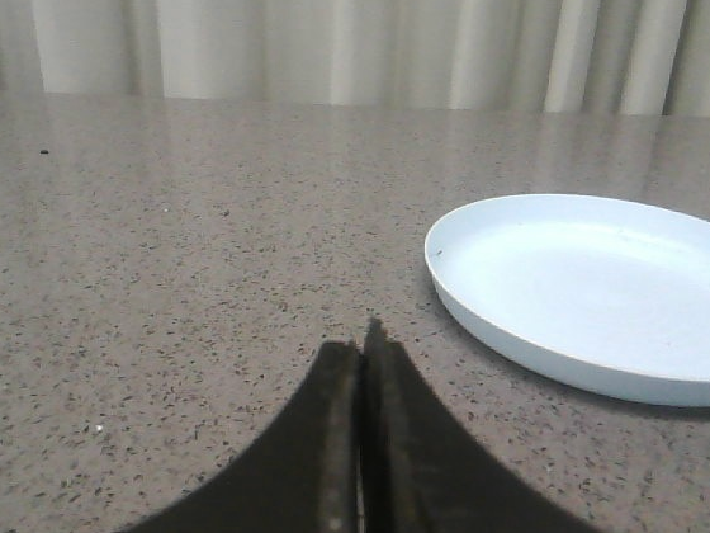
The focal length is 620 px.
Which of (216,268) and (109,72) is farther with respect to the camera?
(109,72)

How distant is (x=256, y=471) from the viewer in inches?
2.89

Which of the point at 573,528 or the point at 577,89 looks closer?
the point at 573,528

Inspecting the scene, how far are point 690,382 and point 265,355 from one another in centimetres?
16.0

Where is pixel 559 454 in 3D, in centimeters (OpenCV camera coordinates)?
(7.0, 6.4, 21.4)

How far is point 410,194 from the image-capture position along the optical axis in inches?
17.15

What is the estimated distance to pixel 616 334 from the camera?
28.3 centimetres

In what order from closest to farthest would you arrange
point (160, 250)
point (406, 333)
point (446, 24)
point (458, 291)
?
point (406, 333) → point (458, 291) → point (160, 250) → point (446, 24)

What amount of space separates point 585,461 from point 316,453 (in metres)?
0.163

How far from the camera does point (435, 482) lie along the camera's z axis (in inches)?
2.83

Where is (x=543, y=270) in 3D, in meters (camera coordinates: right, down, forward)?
(0.102, 0.002, 0.335)

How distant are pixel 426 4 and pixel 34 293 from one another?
1.687 feet

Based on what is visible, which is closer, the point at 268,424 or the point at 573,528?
the point at 573,528

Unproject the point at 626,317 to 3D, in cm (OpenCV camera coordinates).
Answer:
(12.9, 2.4, 29.5)

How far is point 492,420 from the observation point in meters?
0.229

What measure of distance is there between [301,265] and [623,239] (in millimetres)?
192

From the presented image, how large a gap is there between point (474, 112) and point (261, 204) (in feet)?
1.170

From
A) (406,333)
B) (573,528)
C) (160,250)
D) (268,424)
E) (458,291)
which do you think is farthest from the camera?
(160,250)

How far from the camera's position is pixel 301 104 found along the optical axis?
26.83 inches

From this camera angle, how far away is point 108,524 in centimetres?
18.4

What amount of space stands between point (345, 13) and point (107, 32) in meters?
0.252

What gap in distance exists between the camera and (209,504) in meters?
0.066

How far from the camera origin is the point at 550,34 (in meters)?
0.668
